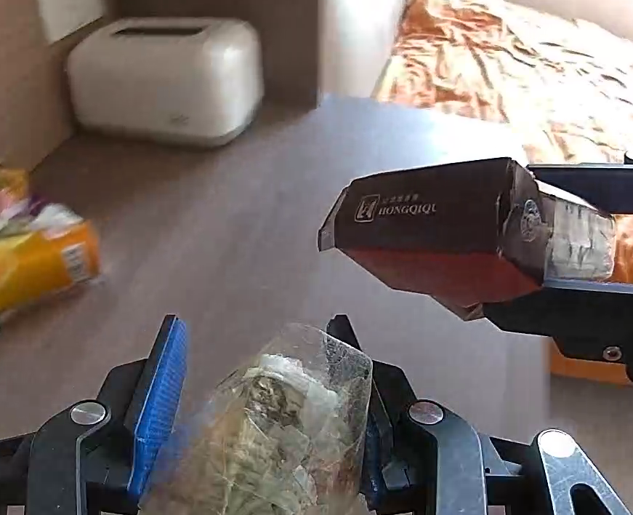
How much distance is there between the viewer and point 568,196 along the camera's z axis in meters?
0.115

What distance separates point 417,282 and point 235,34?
327 millimetres

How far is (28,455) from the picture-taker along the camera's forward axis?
6.5 centimetres

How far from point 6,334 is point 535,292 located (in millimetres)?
288

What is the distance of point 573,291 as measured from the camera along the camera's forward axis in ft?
0.322

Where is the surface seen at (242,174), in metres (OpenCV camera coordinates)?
(-0.060, -0.068, 0.355)

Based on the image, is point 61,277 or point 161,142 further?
point 161,142

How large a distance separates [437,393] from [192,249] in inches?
7.22

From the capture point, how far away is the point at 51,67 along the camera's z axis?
329 mm

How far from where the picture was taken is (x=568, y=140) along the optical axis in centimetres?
93.7

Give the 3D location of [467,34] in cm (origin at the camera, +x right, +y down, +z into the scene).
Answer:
(53.7, -73.3, 131.9)

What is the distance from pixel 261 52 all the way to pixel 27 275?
300mm

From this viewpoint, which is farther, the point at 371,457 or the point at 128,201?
the point at 128,201

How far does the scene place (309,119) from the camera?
418 mm

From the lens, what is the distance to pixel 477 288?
97mm

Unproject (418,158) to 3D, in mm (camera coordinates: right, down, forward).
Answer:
(92, -86, 383)

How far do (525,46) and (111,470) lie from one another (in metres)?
1.658

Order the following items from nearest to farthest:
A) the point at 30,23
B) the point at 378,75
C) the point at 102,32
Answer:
the point at 30,23, the point at 102,32, the point at 378,75

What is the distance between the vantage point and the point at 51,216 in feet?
0.902

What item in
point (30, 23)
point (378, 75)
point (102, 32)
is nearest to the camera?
point (30, 23)

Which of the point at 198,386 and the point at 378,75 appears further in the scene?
the point at 378,75

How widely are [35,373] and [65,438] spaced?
19.9 centimetres

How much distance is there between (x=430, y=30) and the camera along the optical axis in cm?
131.2
